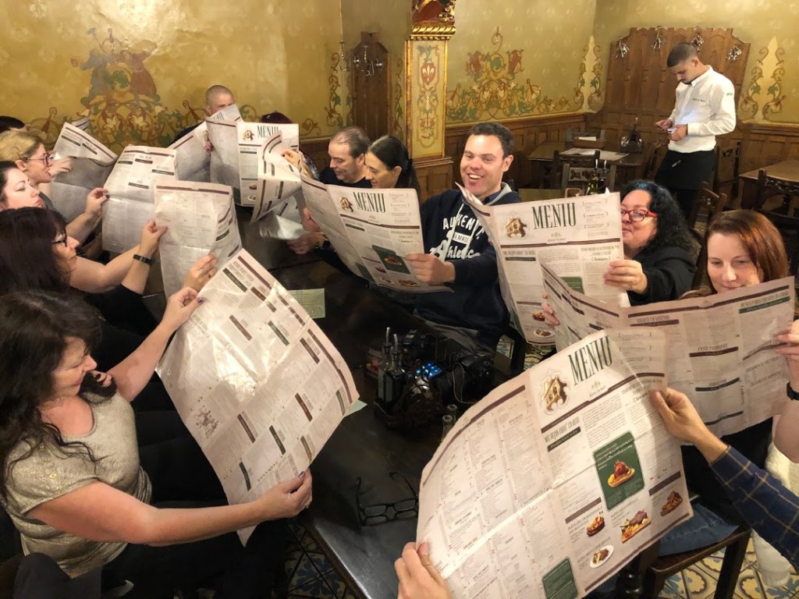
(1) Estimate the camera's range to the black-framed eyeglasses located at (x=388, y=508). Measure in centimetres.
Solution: 167.6 cm
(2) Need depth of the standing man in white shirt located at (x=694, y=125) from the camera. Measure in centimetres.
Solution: 440.0 cm
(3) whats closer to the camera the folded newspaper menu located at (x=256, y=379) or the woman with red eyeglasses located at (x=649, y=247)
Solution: the folded newspaper menu
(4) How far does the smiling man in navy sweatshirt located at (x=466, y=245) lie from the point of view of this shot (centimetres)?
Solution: 269.3 cm
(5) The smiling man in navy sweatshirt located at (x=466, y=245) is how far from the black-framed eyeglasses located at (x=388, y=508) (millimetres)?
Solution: 1243 mm
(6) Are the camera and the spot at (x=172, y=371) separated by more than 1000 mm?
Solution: yes
